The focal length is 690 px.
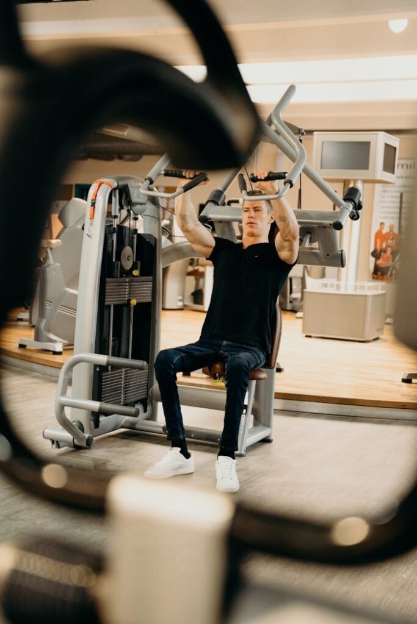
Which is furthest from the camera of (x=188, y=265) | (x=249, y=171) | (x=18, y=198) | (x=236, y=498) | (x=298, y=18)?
(x=188, y=265)

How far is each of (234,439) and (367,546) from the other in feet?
7.76

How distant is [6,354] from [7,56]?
0.09 meters

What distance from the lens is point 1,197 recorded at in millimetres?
207

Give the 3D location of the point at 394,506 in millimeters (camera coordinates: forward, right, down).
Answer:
(215, 58, 60)

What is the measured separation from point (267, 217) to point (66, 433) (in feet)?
4.01

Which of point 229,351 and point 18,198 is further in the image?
point 229,351

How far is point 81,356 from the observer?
272 cm

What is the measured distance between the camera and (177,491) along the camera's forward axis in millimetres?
277

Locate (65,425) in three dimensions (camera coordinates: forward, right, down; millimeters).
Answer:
(2762, -570, 452)

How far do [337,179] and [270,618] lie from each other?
5.26 m

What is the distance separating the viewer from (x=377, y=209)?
7.81 meters

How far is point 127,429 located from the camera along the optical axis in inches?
131

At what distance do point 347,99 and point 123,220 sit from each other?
3422 mm

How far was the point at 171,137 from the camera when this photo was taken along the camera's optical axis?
9.6 inches

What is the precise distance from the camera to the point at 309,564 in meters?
0.23

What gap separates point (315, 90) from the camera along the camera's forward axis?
19.1 feet

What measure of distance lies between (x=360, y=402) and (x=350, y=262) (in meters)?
2.69

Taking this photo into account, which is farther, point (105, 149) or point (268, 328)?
point (268, 328)

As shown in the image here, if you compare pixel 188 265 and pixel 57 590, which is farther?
pixel 188 265

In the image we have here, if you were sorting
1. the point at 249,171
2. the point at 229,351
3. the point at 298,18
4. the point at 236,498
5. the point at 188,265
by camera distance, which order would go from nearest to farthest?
the point at 236,498
the point at 249,171
the point at 229,351
the point at 298,18
the point at 188,265

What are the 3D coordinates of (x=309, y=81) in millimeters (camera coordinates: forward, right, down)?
(5379, 787, -1790)

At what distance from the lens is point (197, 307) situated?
811 centimetres
